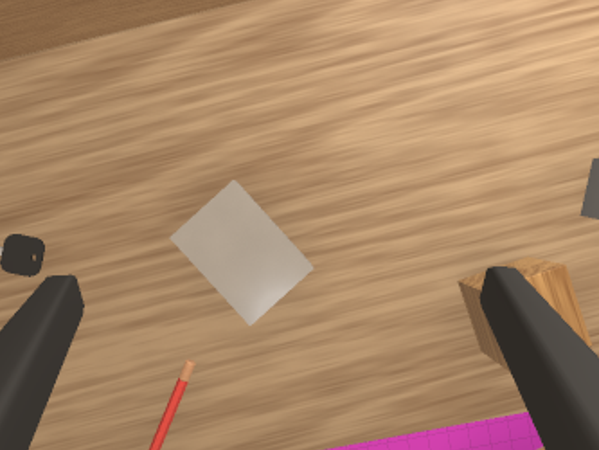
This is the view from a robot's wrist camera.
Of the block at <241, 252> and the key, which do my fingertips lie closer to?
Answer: The block
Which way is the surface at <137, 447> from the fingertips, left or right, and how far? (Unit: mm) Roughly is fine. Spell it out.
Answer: Left ninety-six millimetres
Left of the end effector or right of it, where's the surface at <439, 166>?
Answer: Right
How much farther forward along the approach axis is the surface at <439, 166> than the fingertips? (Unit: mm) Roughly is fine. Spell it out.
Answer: Two hundred thirty-eight millimetres
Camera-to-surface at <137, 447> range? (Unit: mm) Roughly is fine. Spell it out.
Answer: Three hundred sixty-eight millimetres
